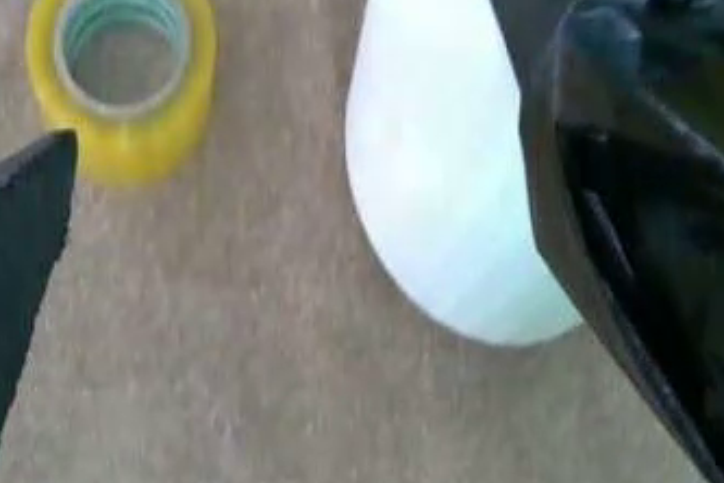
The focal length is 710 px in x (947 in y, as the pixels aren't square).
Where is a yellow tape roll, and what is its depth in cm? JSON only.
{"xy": [135, 142], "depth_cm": 40.1}
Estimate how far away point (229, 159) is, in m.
0.436
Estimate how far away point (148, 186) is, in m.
0.423
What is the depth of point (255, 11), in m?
0.467
